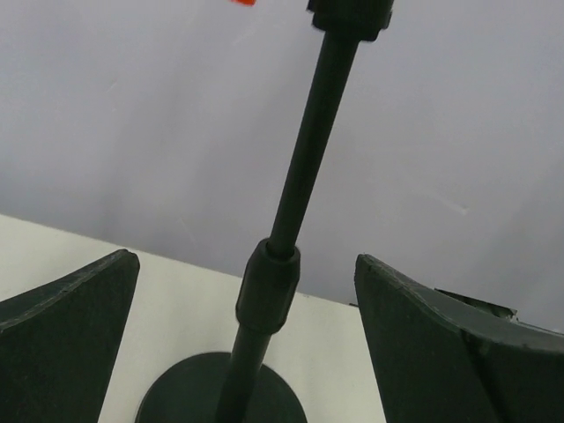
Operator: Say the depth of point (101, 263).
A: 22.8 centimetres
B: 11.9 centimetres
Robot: B
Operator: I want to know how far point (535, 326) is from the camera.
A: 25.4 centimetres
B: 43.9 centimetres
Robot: B
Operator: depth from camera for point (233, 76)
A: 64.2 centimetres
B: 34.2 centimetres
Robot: B
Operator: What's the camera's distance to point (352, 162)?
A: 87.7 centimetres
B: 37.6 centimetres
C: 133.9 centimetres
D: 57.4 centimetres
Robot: B
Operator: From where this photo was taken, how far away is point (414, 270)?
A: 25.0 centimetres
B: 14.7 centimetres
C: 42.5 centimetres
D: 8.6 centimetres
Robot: C
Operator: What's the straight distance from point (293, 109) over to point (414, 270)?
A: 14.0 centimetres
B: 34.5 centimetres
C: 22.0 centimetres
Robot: C
